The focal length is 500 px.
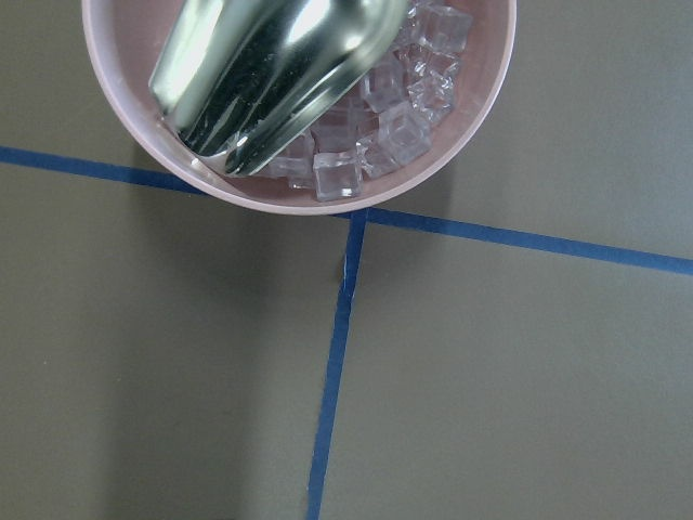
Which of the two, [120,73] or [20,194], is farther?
[20,194]

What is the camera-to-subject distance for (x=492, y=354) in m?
0.333

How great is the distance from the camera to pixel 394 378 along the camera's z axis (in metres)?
0.327

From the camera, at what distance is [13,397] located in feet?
1.023

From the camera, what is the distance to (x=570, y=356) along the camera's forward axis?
33.6cm

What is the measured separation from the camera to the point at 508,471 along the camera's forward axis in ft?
1.089

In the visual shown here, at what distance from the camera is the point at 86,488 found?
1.029 feet

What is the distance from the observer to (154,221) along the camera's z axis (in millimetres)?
320

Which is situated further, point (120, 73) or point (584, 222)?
point (584, 222)

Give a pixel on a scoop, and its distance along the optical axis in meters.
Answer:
[293, 98], 0.248 meters

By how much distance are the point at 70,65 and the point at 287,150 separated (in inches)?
6.40

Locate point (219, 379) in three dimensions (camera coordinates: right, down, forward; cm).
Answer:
(-8.2, 7.8, 32.0)

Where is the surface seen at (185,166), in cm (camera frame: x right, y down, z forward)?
(-7.9, -4.5, 24.6)

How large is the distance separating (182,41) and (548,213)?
248 millimetres

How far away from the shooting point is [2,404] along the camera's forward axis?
1.021 feet

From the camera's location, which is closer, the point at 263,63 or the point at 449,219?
the point at 263,63

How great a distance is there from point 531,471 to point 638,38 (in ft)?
1.003

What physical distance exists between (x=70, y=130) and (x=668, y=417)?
1.442 ft
